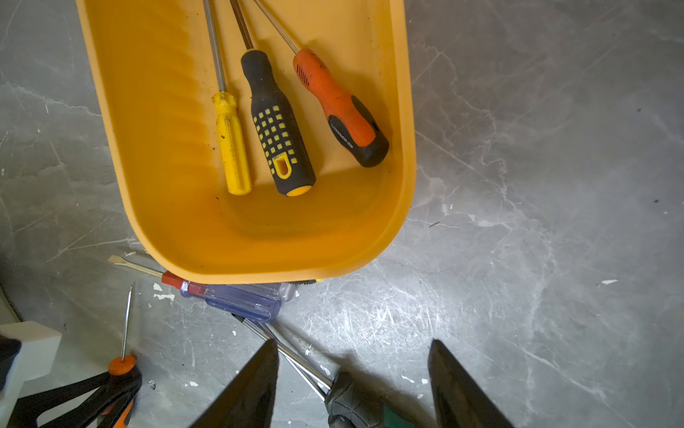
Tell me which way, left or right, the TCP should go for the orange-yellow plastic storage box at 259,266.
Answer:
left
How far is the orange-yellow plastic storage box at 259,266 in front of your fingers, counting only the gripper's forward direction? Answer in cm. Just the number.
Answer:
4.9
